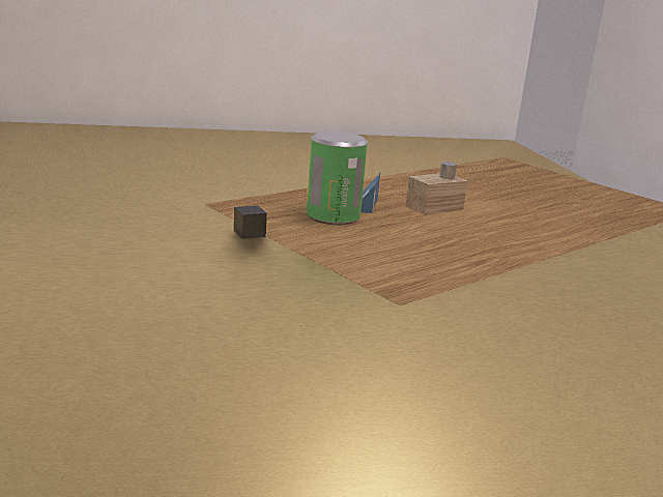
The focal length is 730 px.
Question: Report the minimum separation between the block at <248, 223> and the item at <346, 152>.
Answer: 8.2 centimetres

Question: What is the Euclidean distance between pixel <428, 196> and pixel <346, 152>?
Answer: 16.0 centimetres

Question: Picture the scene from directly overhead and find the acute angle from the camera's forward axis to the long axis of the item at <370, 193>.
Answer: 8°

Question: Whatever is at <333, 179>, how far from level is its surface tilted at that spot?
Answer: 90°

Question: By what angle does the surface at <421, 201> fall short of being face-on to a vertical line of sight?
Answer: 89°

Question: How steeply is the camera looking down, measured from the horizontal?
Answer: 21°

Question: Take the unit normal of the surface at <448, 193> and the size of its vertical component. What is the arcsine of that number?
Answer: 0°

